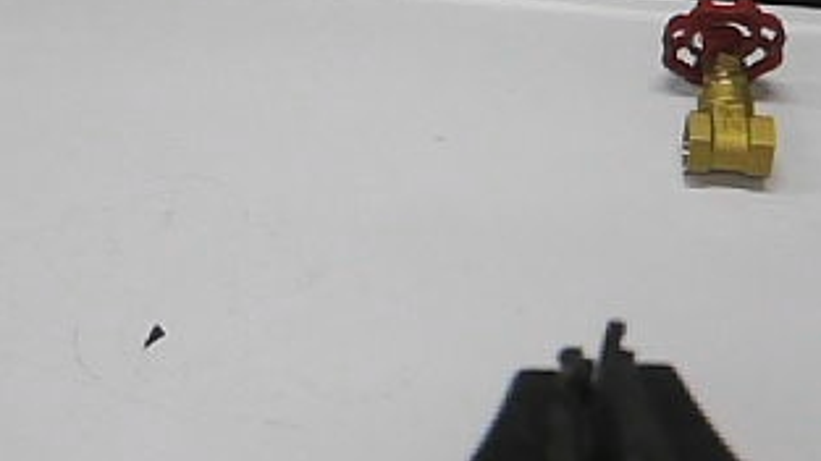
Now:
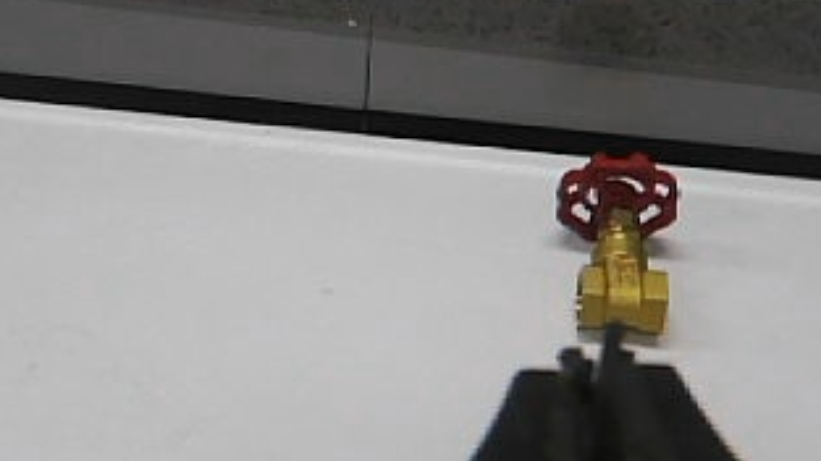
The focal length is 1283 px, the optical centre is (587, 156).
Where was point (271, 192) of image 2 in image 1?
[381, 41]
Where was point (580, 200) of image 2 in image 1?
[686, 44]
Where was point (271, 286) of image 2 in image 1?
[386, 135]
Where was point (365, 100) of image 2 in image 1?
out of view
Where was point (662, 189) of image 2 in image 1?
[768, 33]
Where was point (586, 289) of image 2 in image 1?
[693, 135]
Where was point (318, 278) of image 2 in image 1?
[430, 127]
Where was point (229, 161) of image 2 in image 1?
[339, 10]
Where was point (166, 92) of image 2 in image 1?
out of view
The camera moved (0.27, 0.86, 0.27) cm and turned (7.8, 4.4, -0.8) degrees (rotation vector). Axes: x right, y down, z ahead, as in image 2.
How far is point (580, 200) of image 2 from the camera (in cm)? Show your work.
In image 1: (686, 44)
Lens distortion: small
Corrected for the turn = (686, 44) rotated by (-7.8, -4.4, 0.8) degrees = (587, 220)
Parallax in y = 220 - 200 = 20 px
Pixels from centre = 220 - 156 = 64 px
Depth = (focal length * move down - pixels from centre * move ahead) / parallax = (1283 * 0.86 - 64 * 0.27) / 20 = (1103.38 - 17.28) / 20 = 1086.1 / 20 = 54.3 cm
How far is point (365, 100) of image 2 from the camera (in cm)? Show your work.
In image 1: out of view, so can't triangulate
Depth by eye: about 60.7 cm
